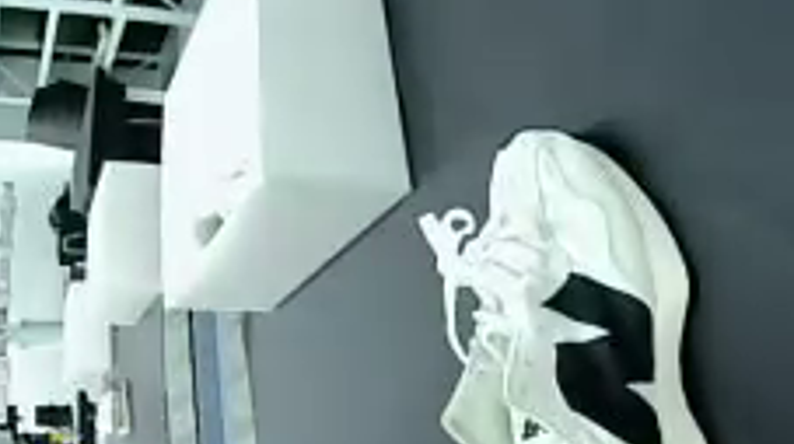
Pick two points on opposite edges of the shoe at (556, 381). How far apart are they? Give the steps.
Physical span ≈ 12.5 cm
Opposite edges: (452, 397), (681, 362)
Apparent span = √((681 − 452)² + (397 − 362)²) = 232 px
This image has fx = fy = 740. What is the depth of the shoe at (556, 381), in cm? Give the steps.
Distance from the camera = focal length × physical span / apparent span = 740 × 12.5 / 232 = 39.9 cm
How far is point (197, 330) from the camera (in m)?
1.33
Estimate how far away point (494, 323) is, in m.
0.38
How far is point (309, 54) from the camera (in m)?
0.63
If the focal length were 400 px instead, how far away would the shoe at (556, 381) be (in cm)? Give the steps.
Distance from the camera = focal length × physical span / apparent span = 400 × 12.5 / 232 = 21.6 cm
